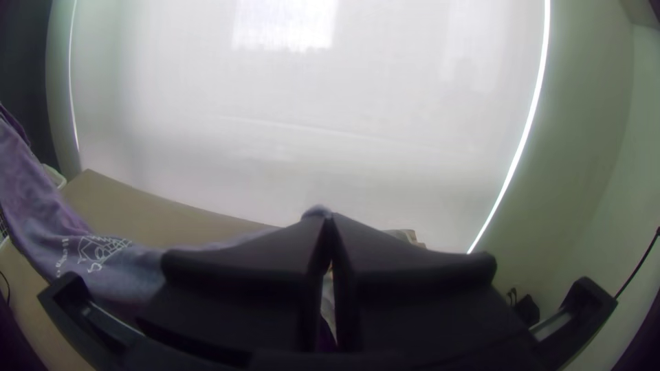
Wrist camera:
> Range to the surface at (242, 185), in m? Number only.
0.657
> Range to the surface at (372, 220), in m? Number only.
0.687
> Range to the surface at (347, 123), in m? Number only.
0.578
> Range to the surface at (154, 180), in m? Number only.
0.675
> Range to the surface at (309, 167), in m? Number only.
0.628
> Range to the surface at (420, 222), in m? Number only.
0.687
